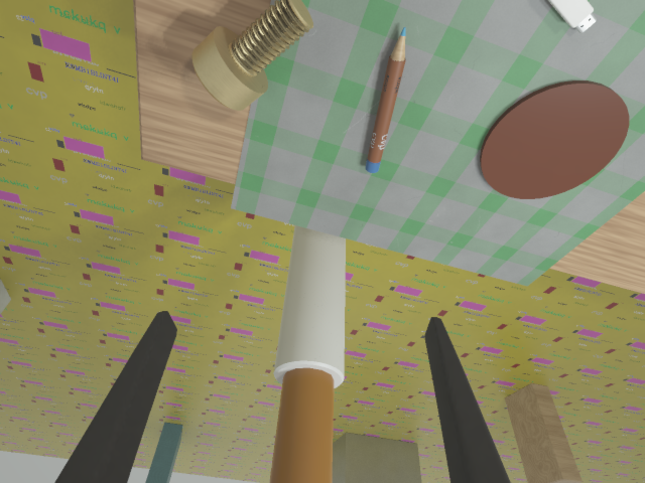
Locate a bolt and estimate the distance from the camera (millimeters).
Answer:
(248, 53), 188 millimeters

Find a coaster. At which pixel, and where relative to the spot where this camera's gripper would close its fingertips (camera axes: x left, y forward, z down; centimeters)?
[553, 139], offset (-15.3, 11.6, -9.1)

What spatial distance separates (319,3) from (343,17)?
14 millimetres

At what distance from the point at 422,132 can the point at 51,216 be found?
4.283ft

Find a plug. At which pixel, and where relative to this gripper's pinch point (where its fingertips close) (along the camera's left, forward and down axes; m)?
[575,13], offset (-0.131, 0.063, -0.138)

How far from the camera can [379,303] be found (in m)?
1.44

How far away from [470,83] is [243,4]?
13.2 cm

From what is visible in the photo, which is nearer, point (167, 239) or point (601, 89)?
point (601, 89)

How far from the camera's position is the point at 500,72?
0.705 feet

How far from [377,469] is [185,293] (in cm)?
185.8

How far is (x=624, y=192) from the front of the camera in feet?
0.89

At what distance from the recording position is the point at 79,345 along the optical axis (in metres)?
1.82

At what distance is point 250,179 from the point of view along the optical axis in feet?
0.92

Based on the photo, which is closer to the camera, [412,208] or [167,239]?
[412,208]

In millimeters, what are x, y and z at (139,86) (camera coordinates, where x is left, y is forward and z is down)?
(112, 232, -95)

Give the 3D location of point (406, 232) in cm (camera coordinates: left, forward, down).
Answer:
(-6.9, 31.1, -0.7)

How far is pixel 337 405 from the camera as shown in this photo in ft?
7.25

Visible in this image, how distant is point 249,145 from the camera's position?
0.26m

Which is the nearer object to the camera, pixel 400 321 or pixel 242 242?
pixel 242 242

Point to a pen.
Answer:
(386,104)

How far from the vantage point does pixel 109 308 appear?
156.0 centimetres
